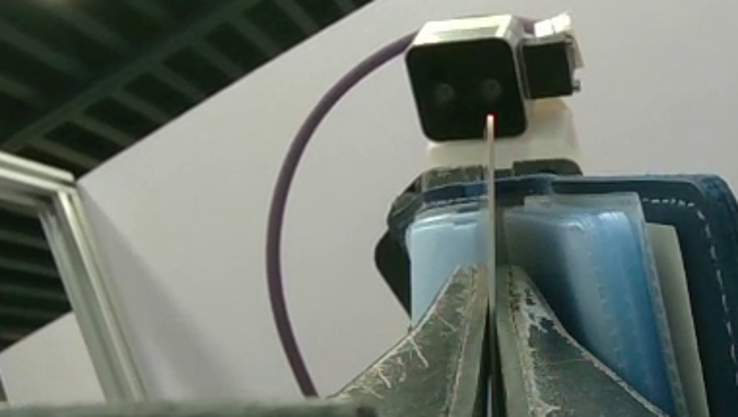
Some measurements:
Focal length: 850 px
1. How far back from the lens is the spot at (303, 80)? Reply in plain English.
Close to 87 centimeters.
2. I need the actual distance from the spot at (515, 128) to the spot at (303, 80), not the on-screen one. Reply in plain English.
Approximately 58 centimeters.
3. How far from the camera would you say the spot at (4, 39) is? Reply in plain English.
That's 258 centimeters.
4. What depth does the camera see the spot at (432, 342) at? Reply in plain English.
The camera is 10 centimeters from the spot at (432, 342).
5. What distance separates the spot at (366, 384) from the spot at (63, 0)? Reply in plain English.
About 269 centimeters.
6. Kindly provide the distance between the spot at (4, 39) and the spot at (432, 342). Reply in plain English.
274 centimeters
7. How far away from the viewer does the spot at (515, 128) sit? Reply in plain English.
The camera is 31 centimeters from the spot at (515, 128).
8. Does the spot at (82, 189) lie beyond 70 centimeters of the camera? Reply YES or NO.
YES
